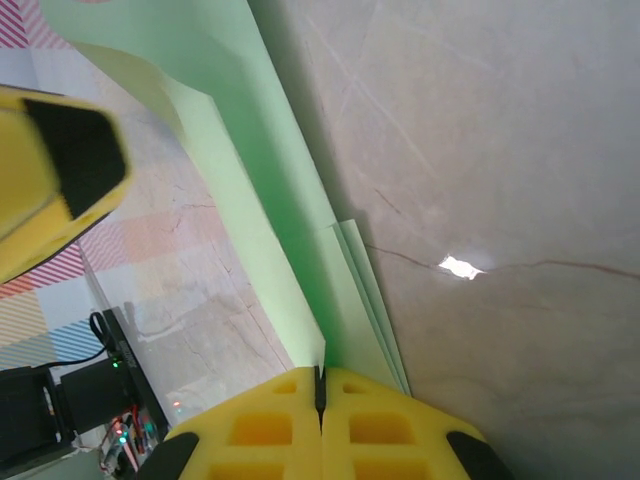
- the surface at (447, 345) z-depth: 0.07 meters
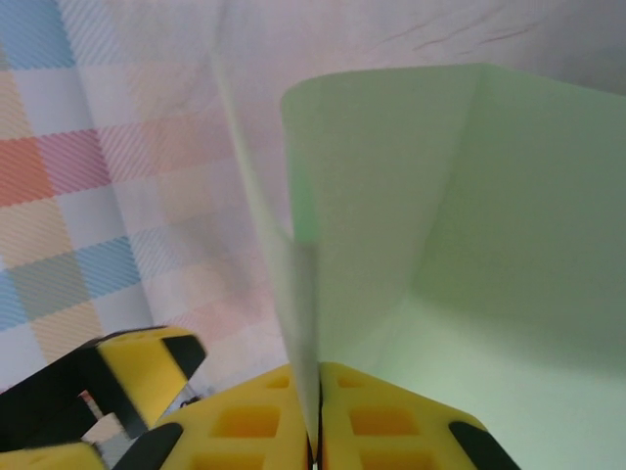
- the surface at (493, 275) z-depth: 0.10 meters
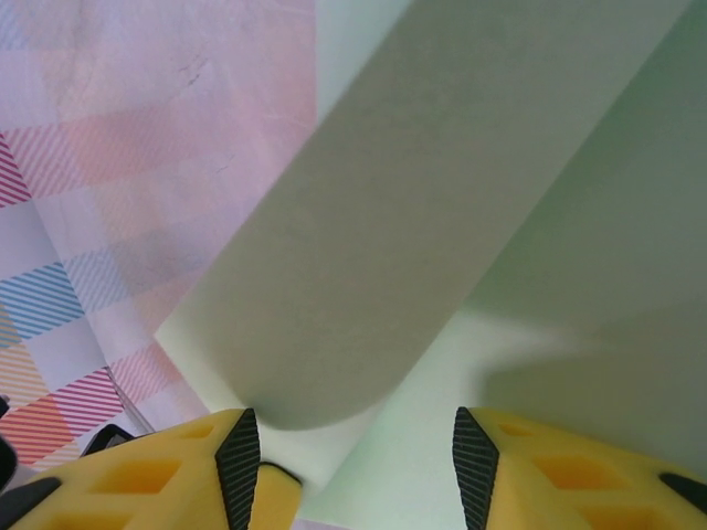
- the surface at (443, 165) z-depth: 0.07 meters
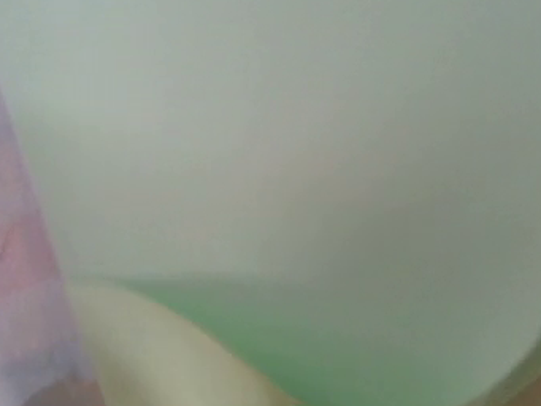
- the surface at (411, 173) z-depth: 0.06 meters
